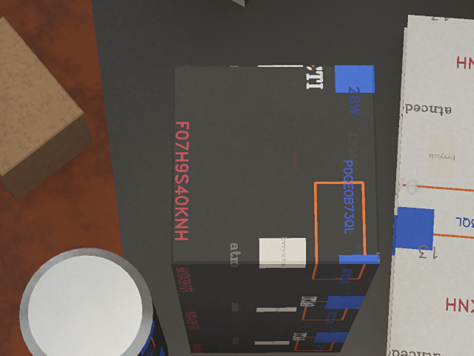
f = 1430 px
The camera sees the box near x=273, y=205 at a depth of 0.499m.
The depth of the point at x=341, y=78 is 0.511m.
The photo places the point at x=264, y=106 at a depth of 0.508m.
